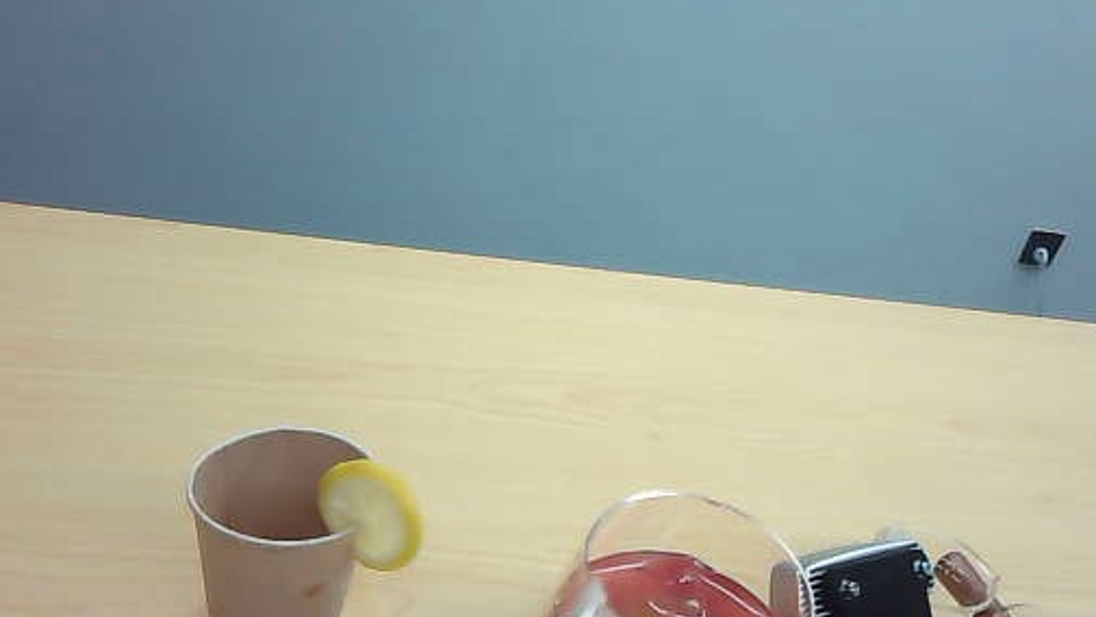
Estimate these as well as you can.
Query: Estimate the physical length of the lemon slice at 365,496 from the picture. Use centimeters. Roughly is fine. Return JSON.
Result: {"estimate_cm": 5}
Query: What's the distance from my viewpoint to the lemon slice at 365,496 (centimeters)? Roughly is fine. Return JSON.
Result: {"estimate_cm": 39}
